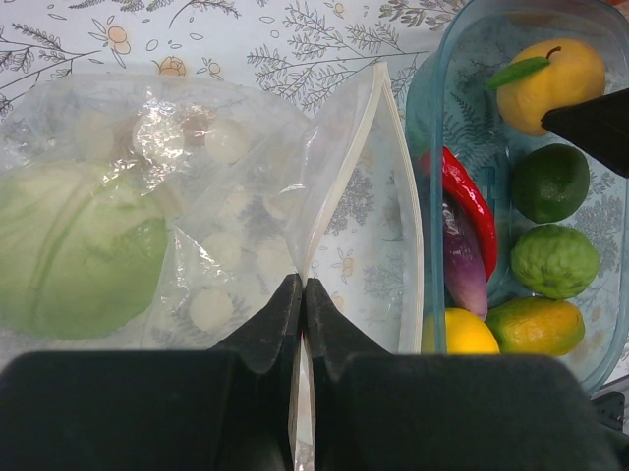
Q1. Pixel x=182, y=139 — depth, in cm?
A1. 27.7

Q2. Give an estimate of the distance between pixel x=76, y=21 and pixel x=357, y=337. Measure in cm.
A2. 26.9

Q3. does the camera sit more than 10 cm from pixel x=76, y=21
Yes or no?
A3. Yes

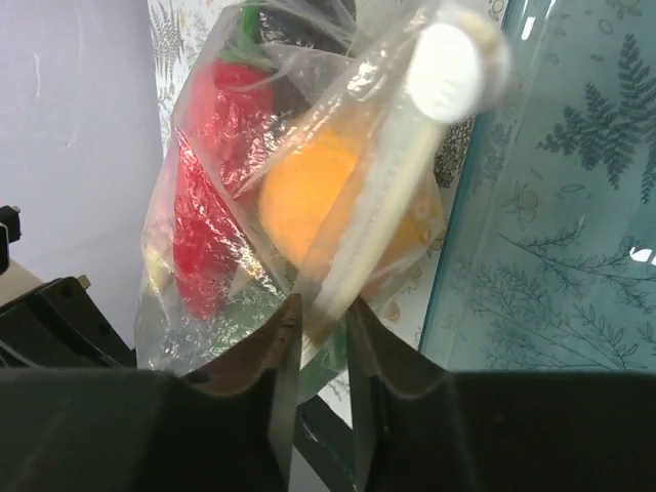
Q4. Pixel x=163, y=267 — depth, in cm?
A4. 19.1

Q5. Give an estimate of the distance between pixel x=24, y=304 and pixel x=327, y=405. Measure in cm.
A5. 28.8

Q6. does the camera sit more than 31 cm from pixel x=327, y=405
Yes or no?
A6. Yes

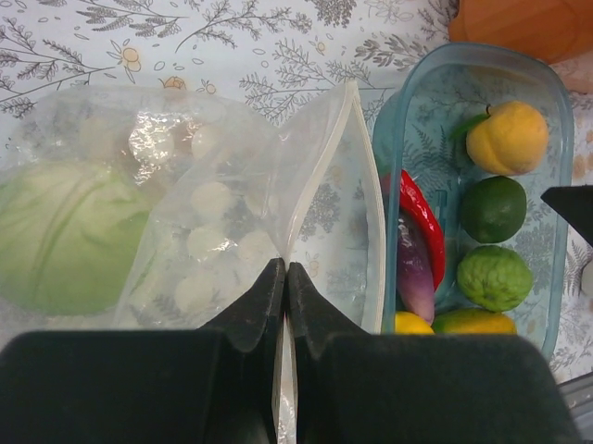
Q7. Pixel x=416, y=269 — depth, in cm?
A7. 36.3

Q8. Give an estimate of the distance between pixel x=348, y=168 and pixel x=176, y=292. Measure in cm.
A8. 20.2

Q9. does the camera sit more than 30 cm from pixel x=539, y=273
Yes or no?
A9. Yes

